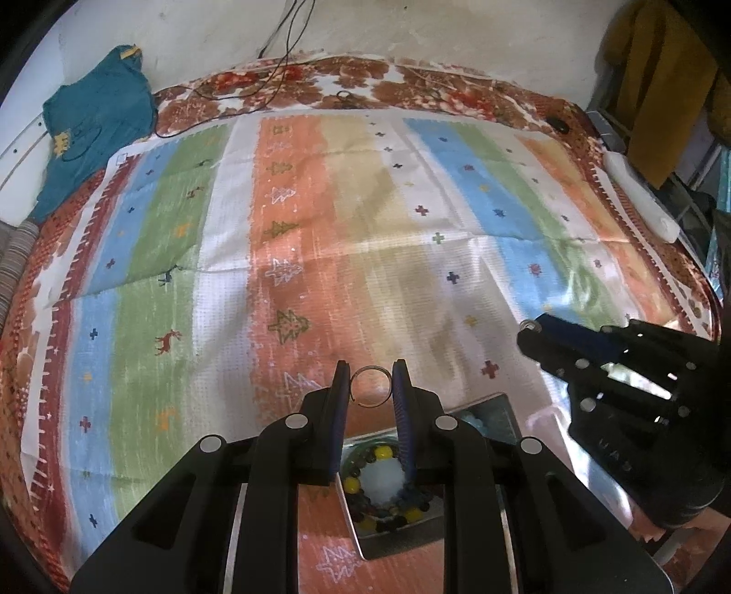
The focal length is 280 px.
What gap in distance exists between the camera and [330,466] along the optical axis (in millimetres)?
63

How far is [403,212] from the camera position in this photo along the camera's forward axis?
1.199 feet

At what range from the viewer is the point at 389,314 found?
0.292 metres

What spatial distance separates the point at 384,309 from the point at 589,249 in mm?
428

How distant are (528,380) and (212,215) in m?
0.439

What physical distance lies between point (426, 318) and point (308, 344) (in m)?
0.125

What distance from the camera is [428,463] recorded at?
0.211ft

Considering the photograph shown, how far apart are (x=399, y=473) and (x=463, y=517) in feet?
0.634

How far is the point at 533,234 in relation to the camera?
15.37 inches

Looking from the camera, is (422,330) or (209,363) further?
(422,330)

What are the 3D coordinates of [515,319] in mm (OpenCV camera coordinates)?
(170, 21, 298)

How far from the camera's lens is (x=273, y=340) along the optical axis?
0.260 m

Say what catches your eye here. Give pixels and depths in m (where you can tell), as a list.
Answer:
- striped cloth [320,238]: 0.330 m
- thin silver ring [371,371]
- beaded bracelet [384,517]
- teal garment [96,124]
- metal tray [366,544]

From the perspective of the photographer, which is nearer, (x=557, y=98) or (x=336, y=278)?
(x=336, y=278)

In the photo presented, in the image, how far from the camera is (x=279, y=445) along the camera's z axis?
64 mm

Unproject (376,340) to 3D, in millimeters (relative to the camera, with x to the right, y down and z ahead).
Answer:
(6, 39, 277)

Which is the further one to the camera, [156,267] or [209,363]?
[156,267]

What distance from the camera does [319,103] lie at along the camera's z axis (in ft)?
1.785
